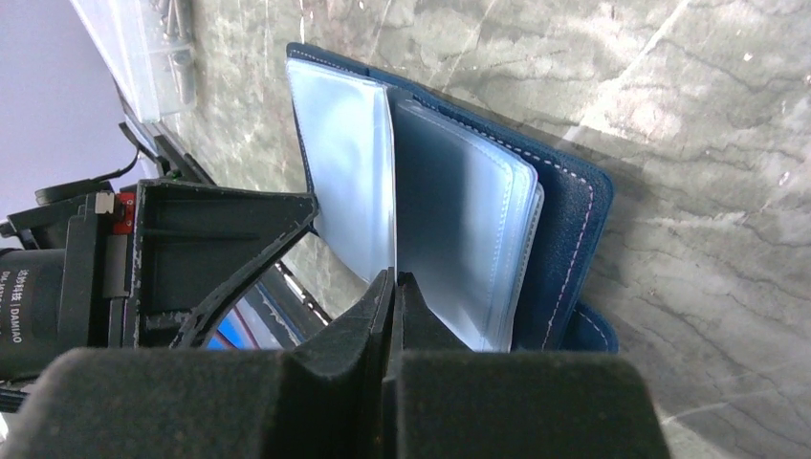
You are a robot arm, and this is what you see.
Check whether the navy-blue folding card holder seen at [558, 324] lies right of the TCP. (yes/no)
yes
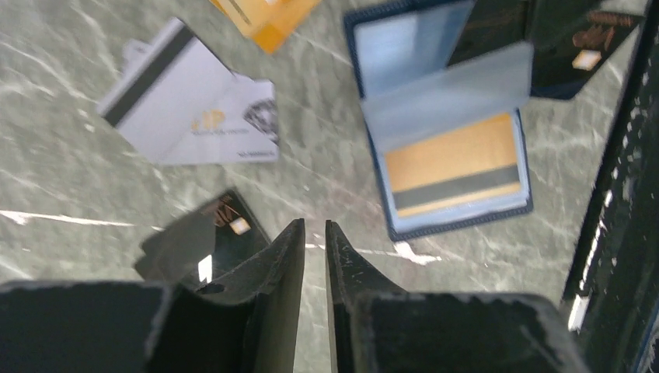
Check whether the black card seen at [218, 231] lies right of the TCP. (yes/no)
no
